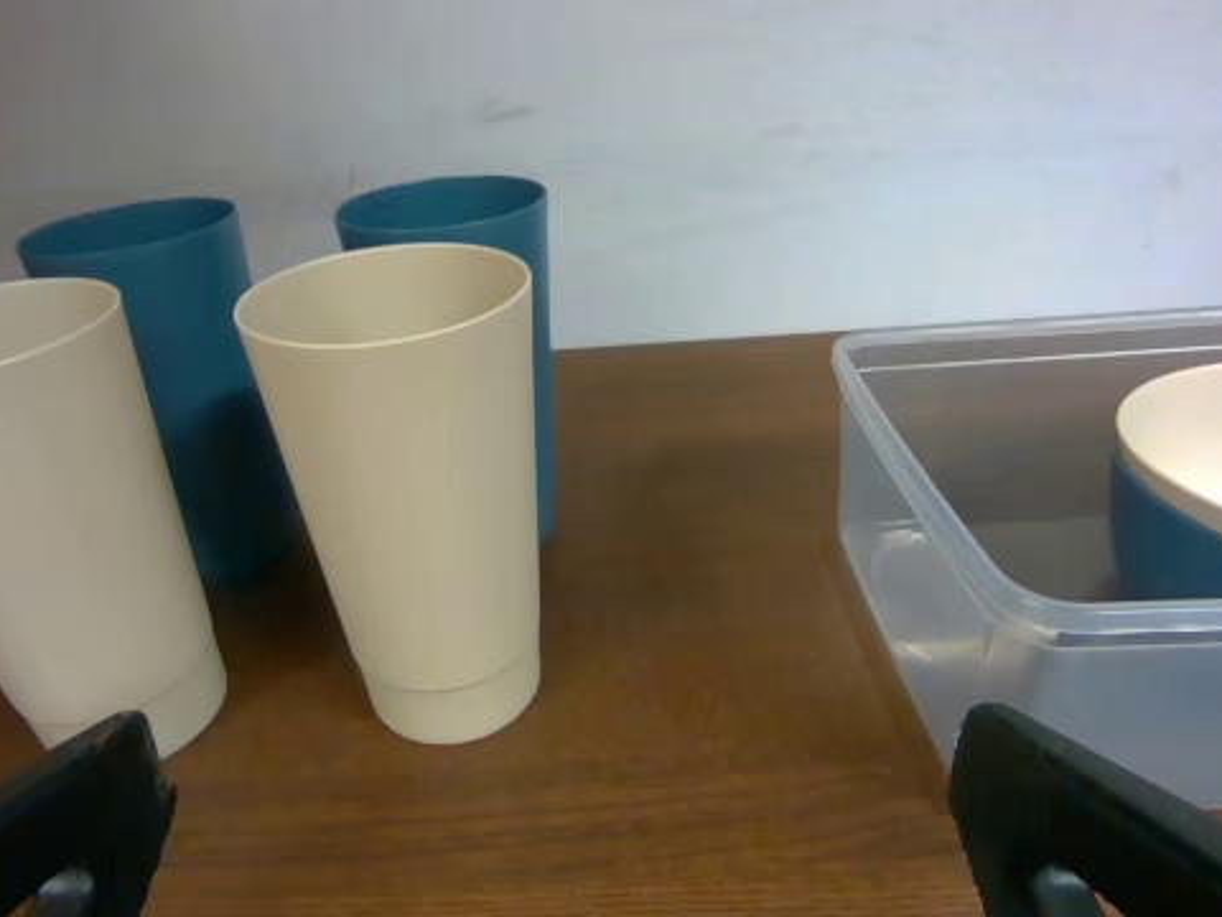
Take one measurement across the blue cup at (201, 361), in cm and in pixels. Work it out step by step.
Real size ≈ 17.1 cm
Edge pixels: (112, 206), (296, 526)
Apparent size = √((296 − 112)² + (526 − 206)²) = 369 px
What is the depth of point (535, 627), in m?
0.313
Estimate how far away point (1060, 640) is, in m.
0.213
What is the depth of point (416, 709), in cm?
30.3
